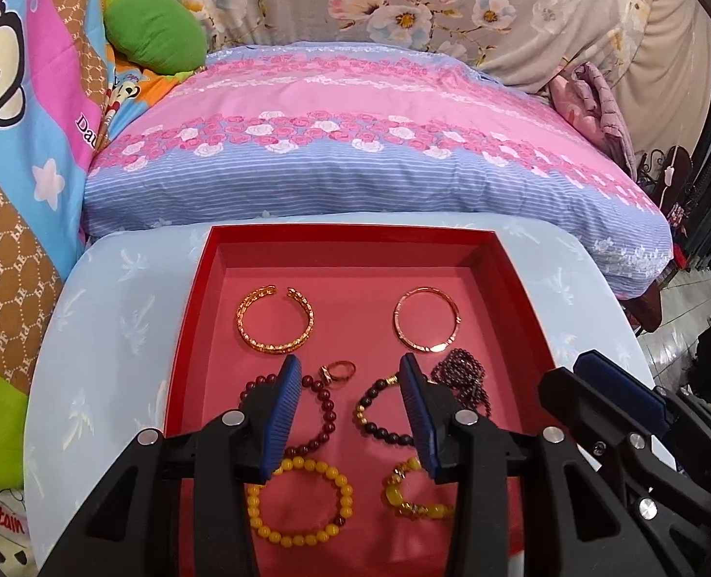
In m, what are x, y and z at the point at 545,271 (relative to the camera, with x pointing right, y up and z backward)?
(0.217, 0.019, -0.292)

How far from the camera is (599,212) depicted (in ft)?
1.247

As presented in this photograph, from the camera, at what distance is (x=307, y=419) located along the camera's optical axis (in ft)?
0.599

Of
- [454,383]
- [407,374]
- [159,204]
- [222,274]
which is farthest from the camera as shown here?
[159,204]

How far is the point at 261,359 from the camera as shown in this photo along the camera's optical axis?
0.204 m

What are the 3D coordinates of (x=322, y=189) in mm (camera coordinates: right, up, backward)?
(-37, 112, -326)

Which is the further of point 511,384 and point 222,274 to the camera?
point 222,274

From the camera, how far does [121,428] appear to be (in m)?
0.152

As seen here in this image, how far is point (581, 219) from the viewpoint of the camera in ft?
1.262

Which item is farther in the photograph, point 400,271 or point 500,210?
point 500,210

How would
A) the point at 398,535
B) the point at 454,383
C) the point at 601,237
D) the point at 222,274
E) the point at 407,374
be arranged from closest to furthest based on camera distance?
the point at 407,374
the point at 398,535
the point at 454,383
the point at 222,274
the point at 601,237

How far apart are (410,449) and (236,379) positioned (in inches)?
5.06

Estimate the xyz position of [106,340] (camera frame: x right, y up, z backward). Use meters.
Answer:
(-0.216, -0.046, -0.190)

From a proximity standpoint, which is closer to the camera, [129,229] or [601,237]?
[129,229]

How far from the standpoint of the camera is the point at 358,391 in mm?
198

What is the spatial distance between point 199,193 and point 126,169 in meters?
0.123

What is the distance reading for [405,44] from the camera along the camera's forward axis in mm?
778

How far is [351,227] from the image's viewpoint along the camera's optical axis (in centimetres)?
22.7

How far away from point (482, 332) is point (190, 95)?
24.78 inches

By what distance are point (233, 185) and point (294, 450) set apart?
0.275 meters

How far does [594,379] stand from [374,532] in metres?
0.151

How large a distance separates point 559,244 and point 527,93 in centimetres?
93.4

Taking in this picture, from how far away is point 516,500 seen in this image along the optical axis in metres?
0.151
